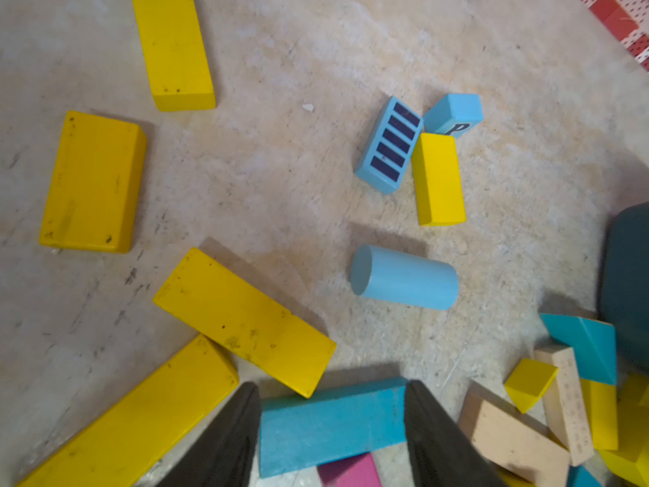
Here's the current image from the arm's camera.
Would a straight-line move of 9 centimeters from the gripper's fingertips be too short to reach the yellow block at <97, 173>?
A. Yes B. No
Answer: A. Yes
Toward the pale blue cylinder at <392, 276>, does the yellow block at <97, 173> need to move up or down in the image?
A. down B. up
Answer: A. down
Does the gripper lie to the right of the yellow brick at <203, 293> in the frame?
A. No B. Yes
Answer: B. Yes
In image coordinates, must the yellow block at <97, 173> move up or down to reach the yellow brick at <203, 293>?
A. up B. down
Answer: B. down
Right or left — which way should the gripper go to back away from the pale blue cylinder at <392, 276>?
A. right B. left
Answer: B. left
